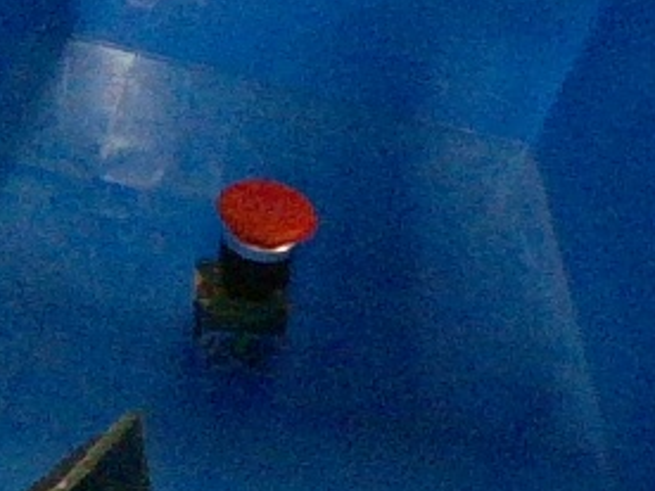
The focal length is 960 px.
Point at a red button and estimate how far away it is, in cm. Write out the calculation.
Position in the image: (264, 214)
Edge pixels: (219, 214), (316, 214)
Size in the image = 316 - 219 = 97 px
True size: about 3.8 cm
Depth = focal length * true size / size in the image = 960 * 3.8 / 97 = 37.6 cm
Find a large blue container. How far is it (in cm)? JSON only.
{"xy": [580, 444], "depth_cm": 44.4}
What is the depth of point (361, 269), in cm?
49.0
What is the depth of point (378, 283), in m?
0.486
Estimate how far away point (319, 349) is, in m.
0.439
